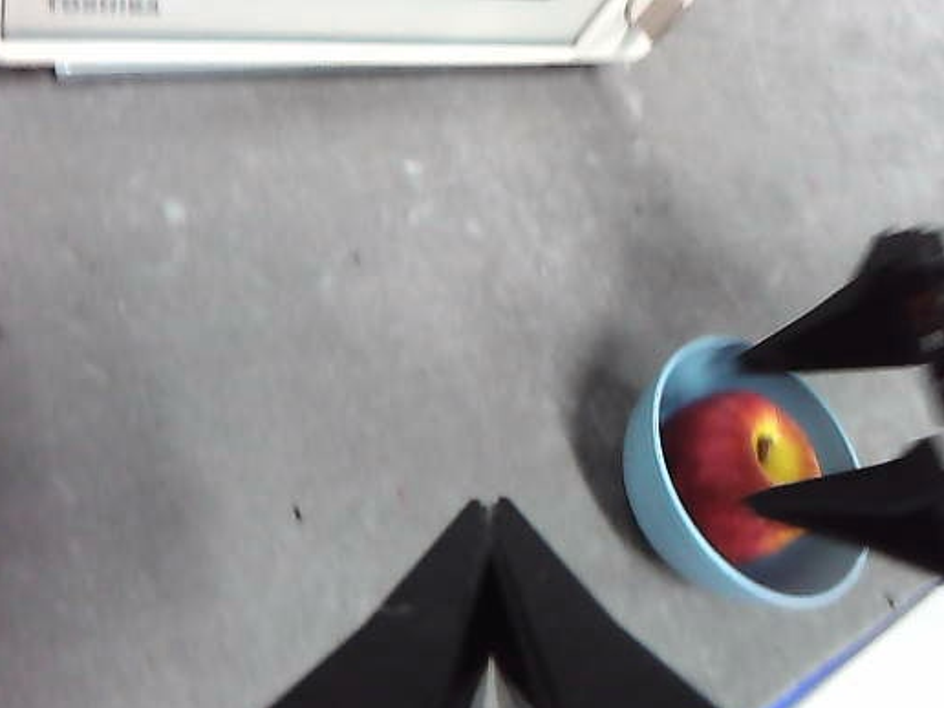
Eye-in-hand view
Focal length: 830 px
(1) Looking at the picture, are the fingertips to the right or to the left of the apple near (730, 447)?
Solution: Left
(2) If the goal is alignment with the bowl near (813, 571), is the correct sideways move for the gripper right or left?
Solution: Right
(3) vertically in the picture, does the apple near (730, 447) go down or up to reach the bowl near (813, 571)?
Solution: Down
